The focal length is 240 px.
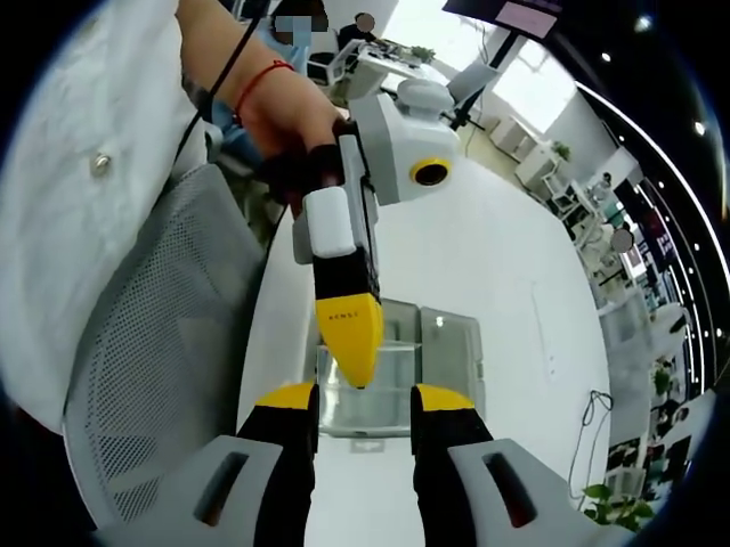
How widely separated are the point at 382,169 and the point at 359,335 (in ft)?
0.325

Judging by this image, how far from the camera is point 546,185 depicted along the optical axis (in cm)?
251.5

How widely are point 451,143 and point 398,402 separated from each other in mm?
277

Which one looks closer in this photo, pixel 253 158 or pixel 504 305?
pixel 504 305

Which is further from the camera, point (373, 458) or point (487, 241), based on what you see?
point (487, 241)

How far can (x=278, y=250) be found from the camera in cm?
31.6

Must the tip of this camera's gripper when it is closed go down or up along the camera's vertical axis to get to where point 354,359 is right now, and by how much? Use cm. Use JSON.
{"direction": "up", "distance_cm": 2.3}

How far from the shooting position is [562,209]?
2.415 metres

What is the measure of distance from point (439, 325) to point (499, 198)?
1.863ft

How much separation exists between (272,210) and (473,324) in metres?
1.114

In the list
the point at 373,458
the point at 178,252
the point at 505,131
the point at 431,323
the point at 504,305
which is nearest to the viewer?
the point at 178,252

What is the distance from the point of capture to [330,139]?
0.390ft

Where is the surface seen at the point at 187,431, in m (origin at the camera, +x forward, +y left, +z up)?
(0.144, 0.166, -0.142)

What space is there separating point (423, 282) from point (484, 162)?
10.681 ft

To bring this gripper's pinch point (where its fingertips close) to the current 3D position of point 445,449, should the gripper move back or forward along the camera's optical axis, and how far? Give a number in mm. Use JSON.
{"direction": "back", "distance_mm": 69}

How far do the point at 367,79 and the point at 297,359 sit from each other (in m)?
2.641

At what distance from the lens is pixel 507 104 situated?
3.173m

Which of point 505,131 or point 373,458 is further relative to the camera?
point 505,131

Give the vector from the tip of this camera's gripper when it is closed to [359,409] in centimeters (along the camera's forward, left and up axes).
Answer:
(12.7, 1.1, -9.1)

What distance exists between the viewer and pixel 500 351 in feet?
1.208

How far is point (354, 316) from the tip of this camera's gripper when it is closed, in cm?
4.9

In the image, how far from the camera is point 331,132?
12.2cm

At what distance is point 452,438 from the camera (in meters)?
0.062

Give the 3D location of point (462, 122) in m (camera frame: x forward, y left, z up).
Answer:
(0.752, -0.381, 0.619)

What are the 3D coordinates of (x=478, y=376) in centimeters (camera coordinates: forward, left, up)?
(29.8, -16.1, -13.9)

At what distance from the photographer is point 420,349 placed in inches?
10.64

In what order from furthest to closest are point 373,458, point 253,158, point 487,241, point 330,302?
point 253,158, point 487,241, point 373,458, point 330,302
